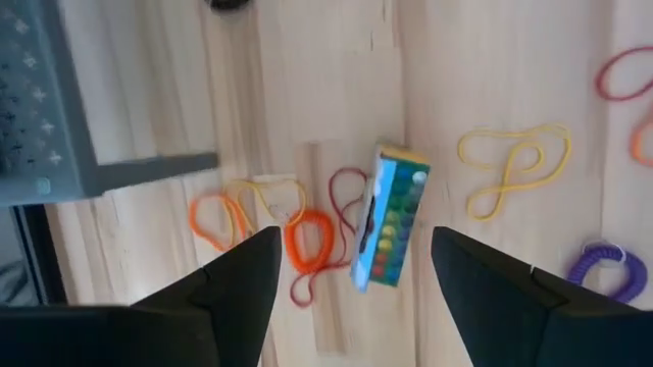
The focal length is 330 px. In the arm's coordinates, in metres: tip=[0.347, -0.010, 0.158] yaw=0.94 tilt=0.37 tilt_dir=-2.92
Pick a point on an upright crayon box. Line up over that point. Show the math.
Upright crayon box: pixel (388, 218)
Where the gripper would land: (383, 211)
Offset right in the image ~ 0.002 m
Offset up in the image ~ -0.003 m
Image right, in the arm's axes = (cos(yaw), sin(yaw)) = (cos(0.94), sin(0.94)) = (0.590, 0.808)
Image up, in the arm's axes = (-sin(yaw), cos(yaw)) = (-0.808, 0.590)
Move = offset right * image right + offset up * image up = 0.002 * (0.590, 0.808) + (-0.003) * (-0.808, 0.590) = (0.004, 0.000) m
Goal = tip + move = (0.347, -0.010) + (0.004, 0.000) = (0.351, -0.010) m
Distance to move = sqrt(0.004**2 + 0.000**2) = 0.004 m
Lined up already (within 0.02 m)? 0.004 < 0.02, so yes
